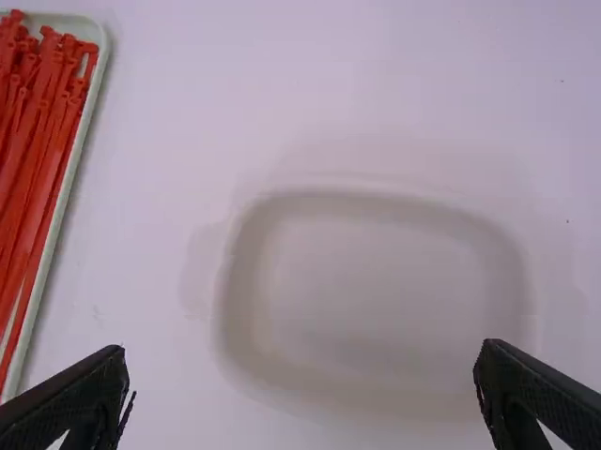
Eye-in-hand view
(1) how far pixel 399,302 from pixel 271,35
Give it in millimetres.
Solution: Just about 240 millimeters.
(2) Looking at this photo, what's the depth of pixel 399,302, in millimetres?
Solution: Its depth is about 253 millimeters.
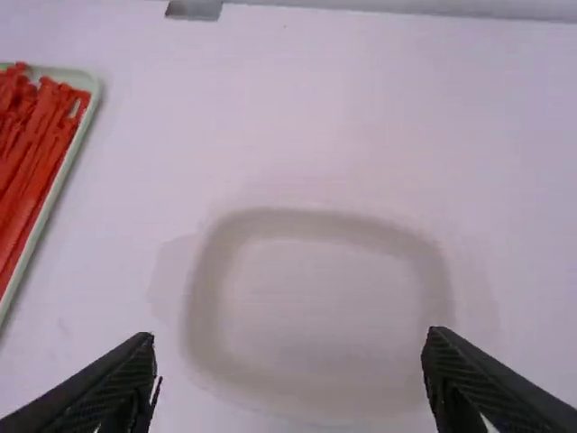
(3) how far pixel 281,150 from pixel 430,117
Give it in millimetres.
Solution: Just about 147 millimeters.
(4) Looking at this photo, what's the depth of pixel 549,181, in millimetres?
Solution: Its depth is about 308 millimeters.
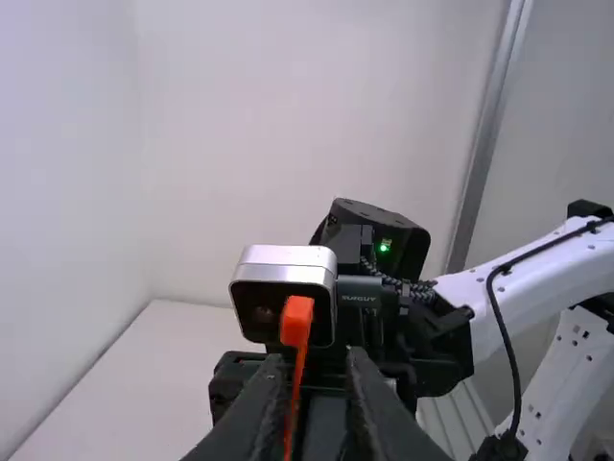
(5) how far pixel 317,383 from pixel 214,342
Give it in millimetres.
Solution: Just about 775 millimeters.
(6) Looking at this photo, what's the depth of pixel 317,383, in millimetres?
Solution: Its depth is about 174 millimeters.
